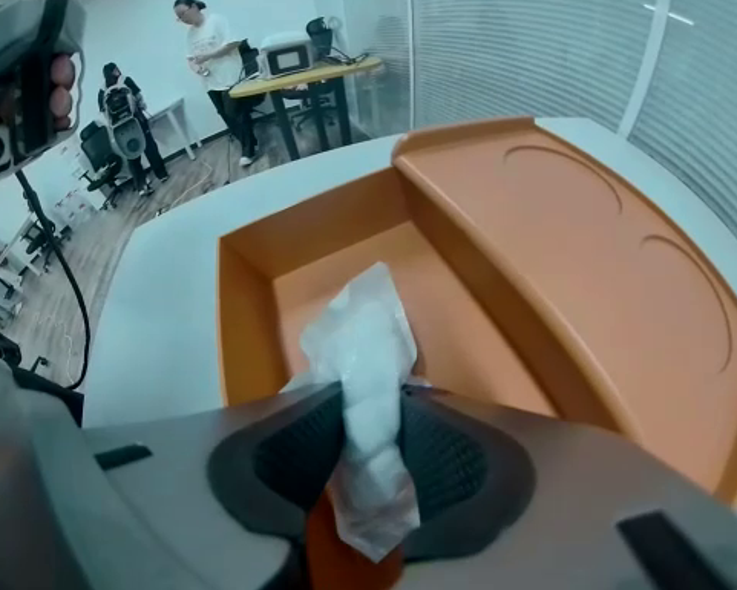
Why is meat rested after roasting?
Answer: Resting lets the juices settle back through the meat, so it stays moist when cut.
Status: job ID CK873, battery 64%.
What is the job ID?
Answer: CK873
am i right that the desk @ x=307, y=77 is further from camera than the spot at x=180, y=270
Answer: yes
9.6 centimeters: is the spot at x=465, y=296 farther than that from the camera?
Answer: yes
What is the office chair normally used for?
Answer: It is normally used for sitting on, often at a desk.
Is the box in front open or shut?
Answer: Open
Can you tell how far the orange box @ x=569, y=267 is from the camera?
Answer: 8.1 centimeters
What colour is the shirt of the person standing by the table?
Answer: The shirt is white.
